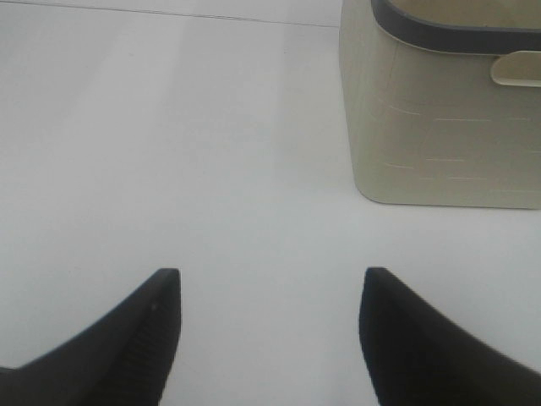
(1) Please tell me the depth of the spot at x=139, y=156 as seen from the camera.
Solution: 0.498 m
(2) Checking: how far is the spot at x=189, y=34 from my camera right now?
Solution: 0.661 m
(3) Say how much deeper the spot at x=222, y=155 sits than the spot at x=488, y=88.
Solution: 0.174 m
